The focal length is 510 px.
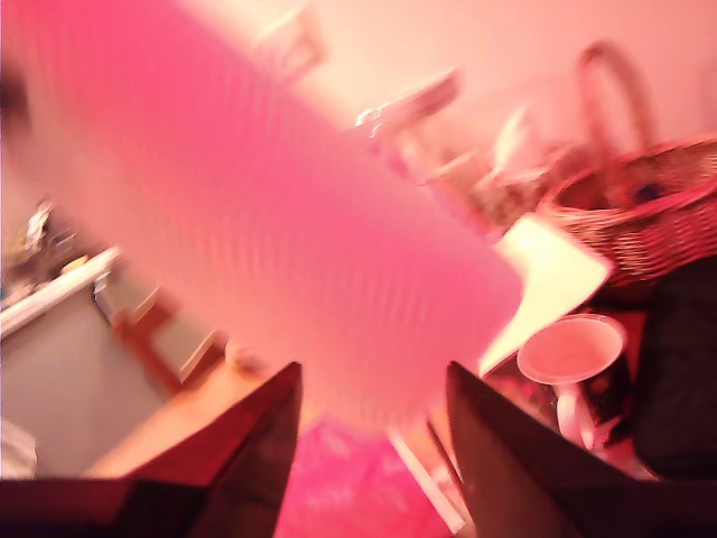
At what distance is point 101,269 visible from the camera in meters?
1.669

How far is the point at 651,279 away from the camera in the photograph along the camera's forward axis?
0.500 meters

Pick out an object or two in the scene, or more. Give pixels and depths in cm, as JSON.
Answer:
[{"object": "wicker basket", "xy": [650, 219], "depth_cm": 47.0}, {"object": "mug", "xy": [571, 353], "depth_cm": 43.4}]

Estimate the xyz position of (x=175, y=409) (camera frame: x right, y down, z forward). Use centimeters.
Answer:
(-30.9, 22.3, 82.3)

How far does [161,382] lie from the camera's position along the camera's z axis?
87.1 centimetres

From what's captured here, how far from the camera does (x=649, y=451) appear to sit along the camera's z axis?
1.104 feet

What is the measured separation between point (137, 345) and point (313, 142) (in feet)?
2.552

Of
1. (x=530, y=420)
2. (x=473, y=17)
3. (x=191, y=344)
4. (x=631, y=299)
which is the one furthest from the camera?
(x=191, y=344)

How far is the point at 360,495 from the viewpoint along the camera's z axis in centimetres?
47.7

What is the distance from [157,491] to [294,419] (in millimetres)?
58

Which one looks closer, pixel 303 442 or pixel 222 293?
pixel 222 293

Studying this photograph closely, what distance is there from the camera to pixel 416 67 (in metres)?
0.790

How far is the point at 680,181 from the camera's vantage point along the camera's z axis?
0.576 m

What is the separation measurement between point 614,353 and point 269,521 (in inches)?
14.03

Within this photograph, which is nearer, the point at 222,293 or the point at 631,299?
the point at 222,293

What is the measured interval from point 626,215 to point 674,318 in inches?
4.20

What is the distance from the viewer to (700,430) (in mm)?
323

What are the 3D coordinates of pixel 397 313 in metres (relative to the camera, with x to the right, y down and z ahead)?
(0.011, 0.015, 0.182)
